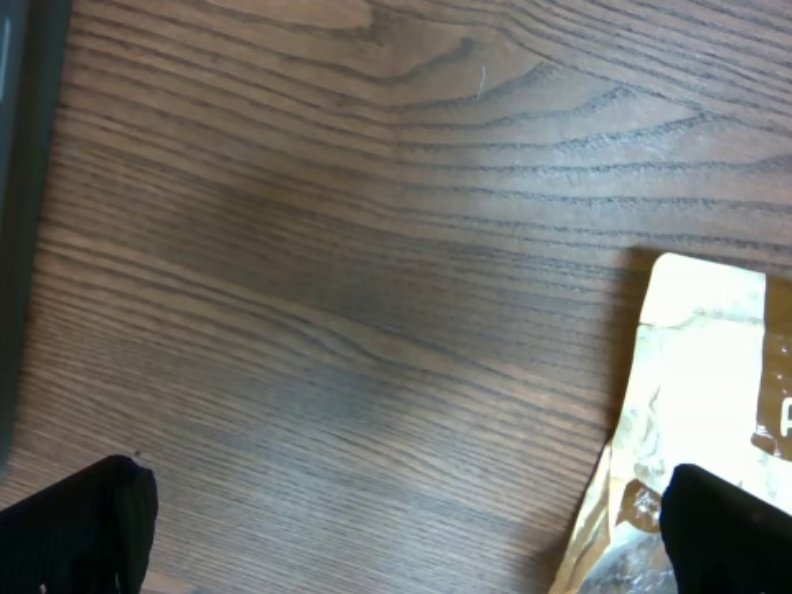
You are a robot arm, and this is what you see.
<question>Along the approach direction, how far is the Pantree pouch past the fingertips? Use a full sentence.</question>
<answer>The Pantree pouch lies ahead of the gripper tips, along the gripper axis, by 3.4 inches.</answer>
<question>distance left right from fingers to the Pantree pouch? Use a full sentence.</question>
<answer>The side-to-side move that centers the gripper on the Pantree pouch is 5.3 inches to the right.</answer>
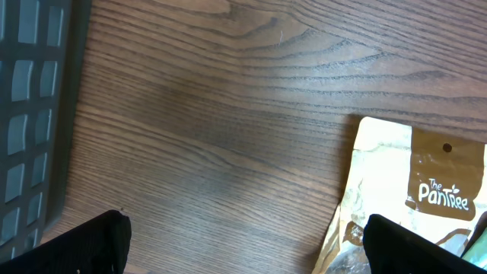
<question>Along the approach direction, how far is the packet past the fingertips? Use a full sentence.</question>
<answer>The packet lies ahead of the gripper tips, along the gripper axis, by 3.4 inches.</answer>
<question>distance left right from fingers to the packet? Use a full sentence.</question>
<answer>The side-to-side move that centers the gripper on the packet is 5.2 inches to the right.</answer>
